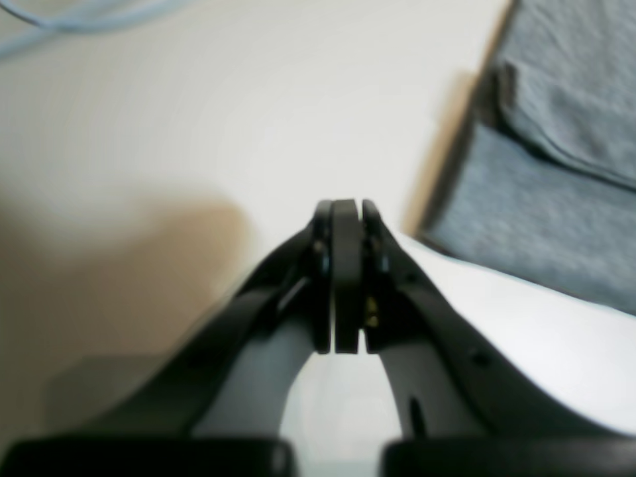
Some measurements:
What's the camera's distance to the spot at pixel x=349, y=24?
About 19.6 centimeters
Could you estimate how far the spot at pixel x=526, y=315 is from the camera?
About 16.7 centimeters
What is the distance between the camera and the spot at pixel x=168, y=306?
About 16.3 centimeters
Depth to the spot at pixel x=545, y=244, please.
About 17.1 centimeters
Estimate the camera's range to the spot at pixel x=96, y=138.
About 17.8 centimeters
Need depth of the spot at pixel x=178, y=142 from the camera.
About 17.8 centimeters
